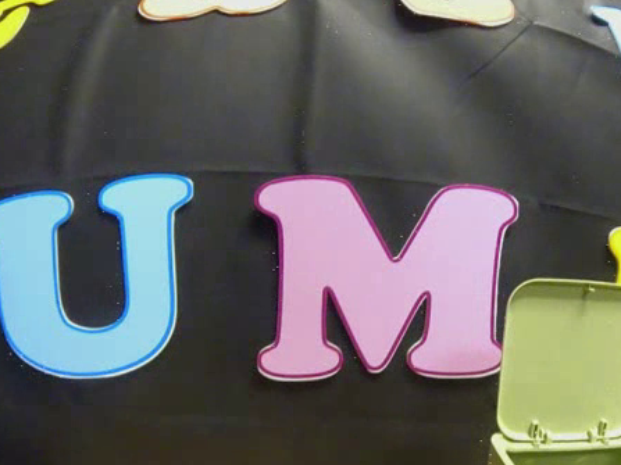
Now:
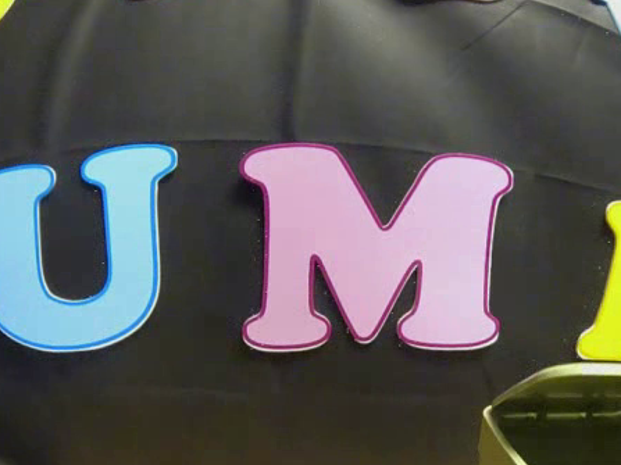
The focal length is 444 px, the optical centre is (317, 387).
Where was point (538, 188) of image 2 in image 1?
[542, 216]
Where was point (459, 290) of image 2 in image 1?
[466, 320]
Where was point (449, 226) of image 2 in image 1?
[457, 258]
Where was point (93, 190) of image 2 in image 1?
[111, 219]
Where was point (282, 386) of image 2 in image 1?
[295, 414]
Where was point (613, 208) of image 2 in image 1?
[616, 235]
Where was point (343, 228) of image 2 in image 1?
[355, 260]
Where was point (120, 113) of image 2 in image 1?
[136, 141]
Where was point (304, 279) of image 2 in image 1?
[318, 310]
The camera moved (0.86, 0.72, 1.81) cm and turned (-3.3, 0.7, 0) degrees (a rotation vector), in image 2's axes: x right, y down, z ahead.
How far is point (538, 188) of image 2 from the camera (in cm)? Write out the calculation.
In image 1: (542, 216)
Lens distortion: too large to triangulate
Depth by eye: about 53.4 cm
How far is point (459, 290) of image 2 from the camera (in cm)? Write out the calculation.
In image 1: (466, 320)
Lens distortion: too large to triangulate
Depth by eye: about 58.0 cm
